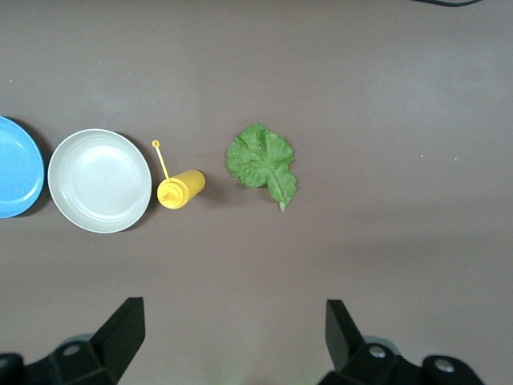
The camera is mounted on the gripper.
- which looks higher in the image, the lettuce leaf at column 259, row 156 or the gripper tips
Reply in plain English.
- The lettuce leaf at column 259, row 156 is higher in the image.
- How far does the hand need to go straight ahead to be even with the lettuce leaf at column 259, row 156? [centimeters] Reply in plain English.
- In the pointing direction, the distance still to close between the jaws and the lettuce leaf at column 259, row 156 is 42.3 cm.
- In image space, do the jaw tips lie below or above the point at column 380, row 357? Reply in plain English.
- In the image, the jaw tips are above the point at column 380, row 357.
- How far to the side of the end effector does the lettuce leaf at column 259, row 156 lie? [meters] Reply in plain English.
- To line the gripper up with the lettuce leaf at column 259, row 156, it needs to move 0.016 m to the right.
